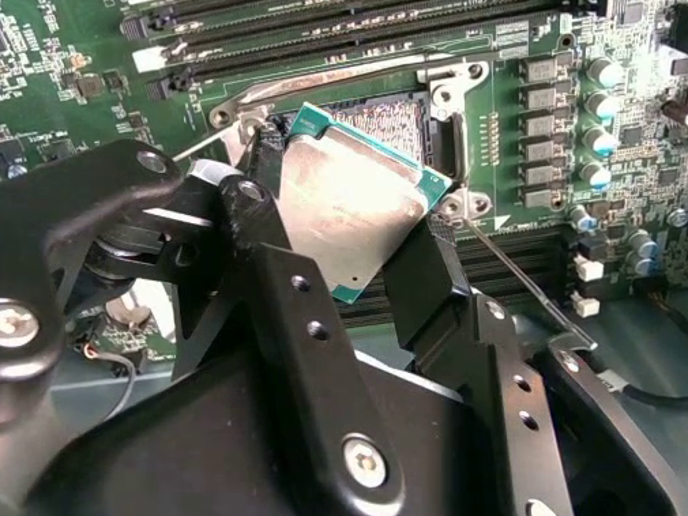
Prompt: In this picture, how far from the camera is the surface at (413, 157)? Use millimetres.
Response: Approximately 208 mm

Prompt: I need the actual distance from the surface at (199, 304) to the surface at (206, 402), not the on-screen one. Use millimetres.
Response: Approximately 49 mm

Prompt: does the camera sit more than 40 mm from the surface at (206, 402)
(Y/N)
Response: Y

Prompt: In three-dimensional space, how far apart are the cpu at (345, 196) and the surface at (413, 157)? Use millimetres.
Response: Approximately 74 mm

